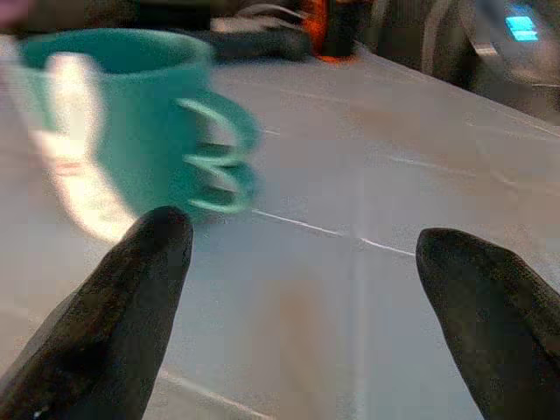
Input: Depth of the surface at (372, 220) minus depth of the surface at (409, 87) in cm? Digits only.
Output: -20.9
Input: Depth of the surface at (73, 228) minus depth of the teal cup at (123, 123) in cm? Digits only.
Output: 7.2
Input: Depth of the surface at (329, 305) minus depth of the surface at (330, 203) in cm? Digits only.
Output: -6.4
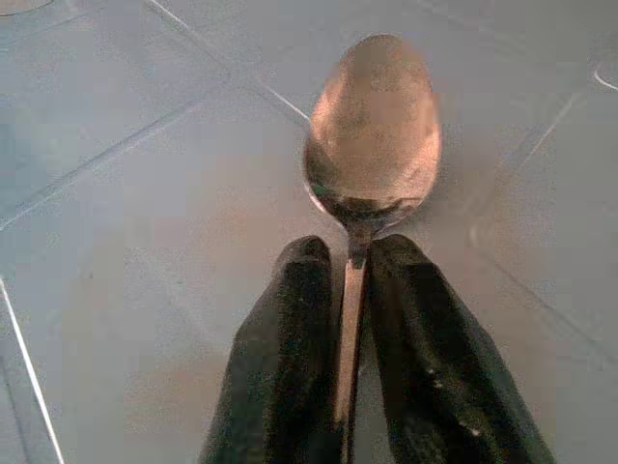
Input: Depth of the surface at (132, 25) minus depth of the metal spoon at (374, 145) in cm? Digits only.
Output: 9.0
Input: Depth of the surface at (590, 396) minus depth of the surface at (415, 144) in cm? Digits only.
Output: -2.7
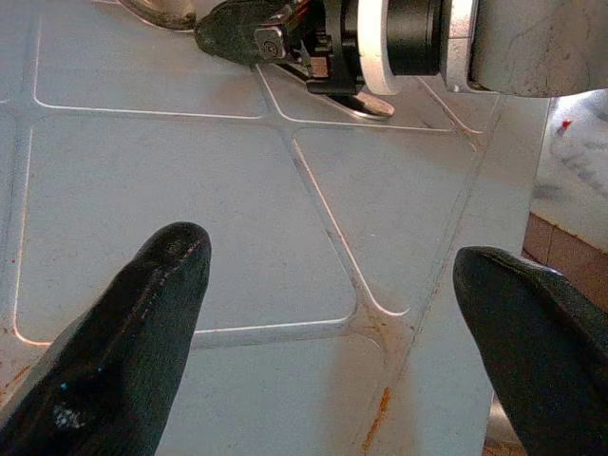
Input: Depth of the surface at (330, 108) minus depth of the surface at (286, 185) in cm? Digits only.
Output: 4.6
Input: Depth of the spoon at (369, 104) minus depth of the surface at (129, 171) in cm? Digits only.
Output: 6.4
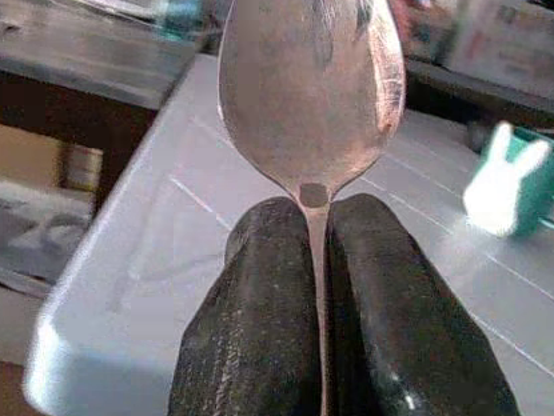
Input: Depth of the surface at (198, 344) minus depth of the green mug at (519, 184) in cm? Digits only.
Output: -41.6
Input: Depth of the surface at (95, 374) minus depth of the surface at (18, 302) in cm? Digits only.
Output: -75.9
